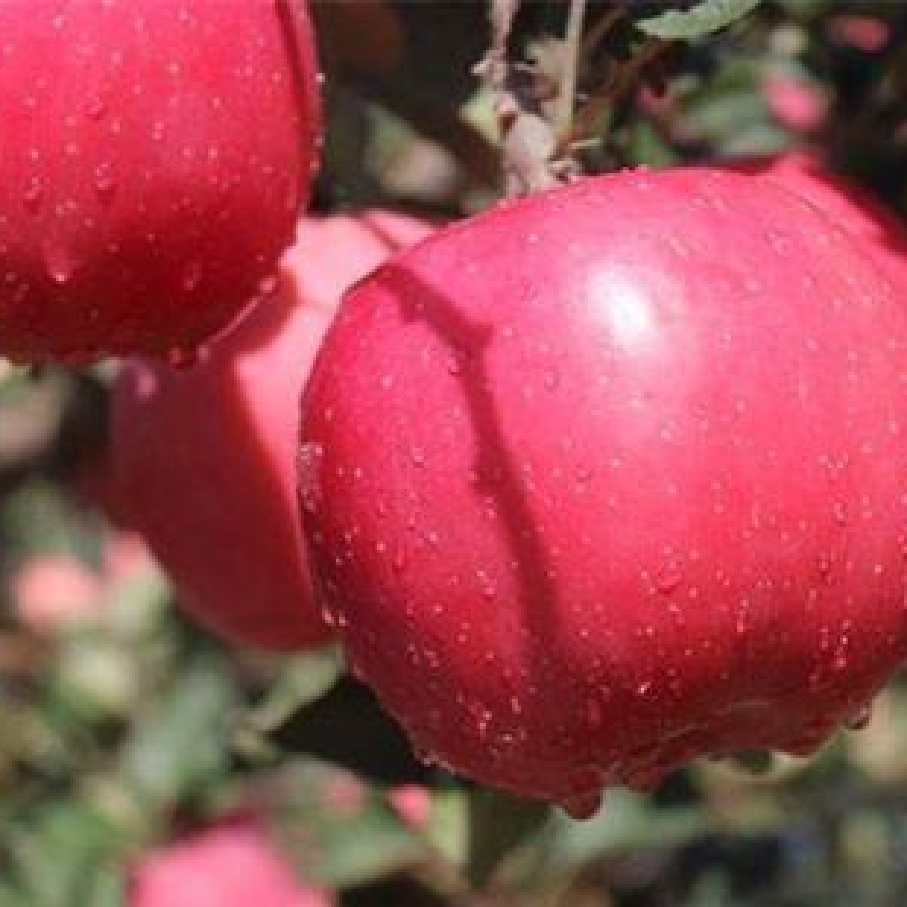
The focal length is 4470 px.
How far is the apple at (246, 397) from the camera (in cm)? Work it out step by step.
Edges: (356, 212), (245, 646)
True size ≈ 6.5 cm
Apparent size = √((356 − 245)² + (646 − 212)²) = 448 px
Distance from the camera = focal length × true size / apparent size = 4470 × 6.5 / 448 = 64.9 cm
